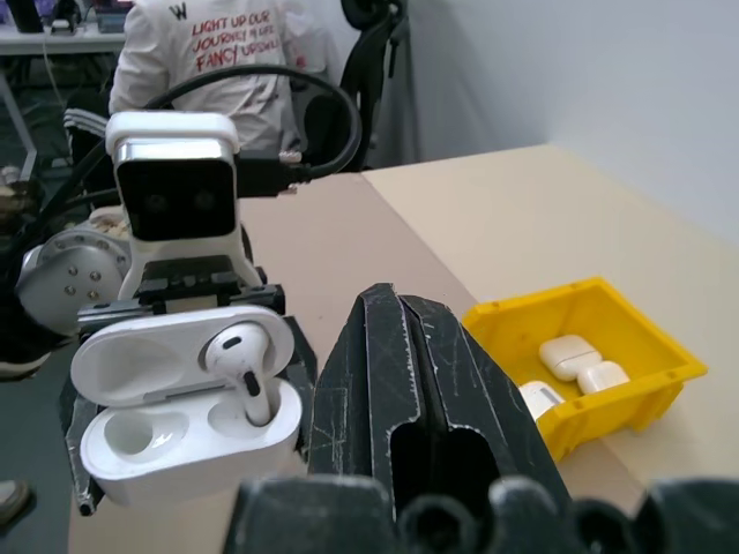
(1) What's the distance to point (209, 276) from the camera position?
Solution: 17.3 centimeters.
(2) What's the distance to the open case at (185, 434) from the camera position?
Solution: 13.7 centimeters.
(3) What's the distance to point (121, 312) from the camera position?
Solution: 15.3 centimeters.
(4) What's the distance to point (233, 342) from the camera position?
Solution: 13.5 centimeters.
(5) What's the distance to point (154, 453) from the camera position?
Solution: 13.2 centimeters.
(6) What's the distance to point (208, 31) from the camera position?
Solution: 108.0 centimeters.
